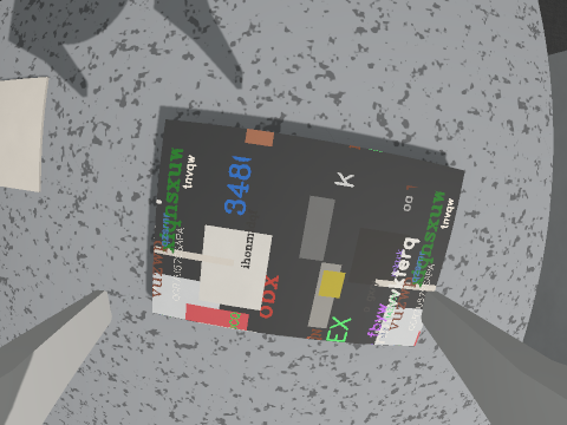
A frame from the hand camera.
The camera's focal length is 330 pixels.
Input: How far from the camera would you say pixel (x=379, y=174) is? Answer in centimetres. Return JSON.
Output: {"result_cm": 20.4}
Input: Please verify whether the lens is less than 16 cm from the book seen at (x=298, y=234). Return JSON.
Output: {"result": false}
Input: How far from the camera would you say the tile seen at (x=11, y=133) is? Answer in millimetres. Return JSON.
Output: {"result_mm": 205}
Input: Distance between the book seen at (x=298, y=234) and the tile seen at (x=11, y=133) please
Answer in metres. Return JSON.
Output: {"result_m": 0.254}
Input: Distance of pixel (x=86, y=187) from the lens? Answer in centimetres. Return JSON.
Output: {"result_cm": 21.9}
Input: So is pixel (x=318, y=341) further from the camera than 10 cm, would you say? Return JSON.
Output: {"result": true}
